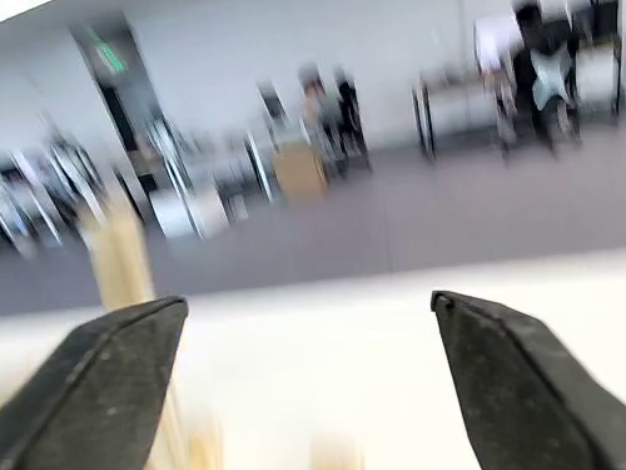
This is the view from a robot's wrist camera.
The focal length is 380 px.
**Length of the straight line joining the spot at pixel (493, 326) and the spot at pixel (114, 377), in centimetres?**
7.0

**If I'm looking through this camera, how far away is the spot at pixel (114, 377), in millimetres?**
67

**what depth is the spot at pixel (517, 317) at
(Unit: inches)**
2.8

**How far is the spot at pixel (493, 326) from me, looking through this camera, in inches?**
2.7

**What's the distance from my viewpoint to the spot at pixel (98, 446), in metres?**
0.060

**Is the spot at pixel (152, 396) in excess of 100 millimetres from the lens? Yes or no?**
no

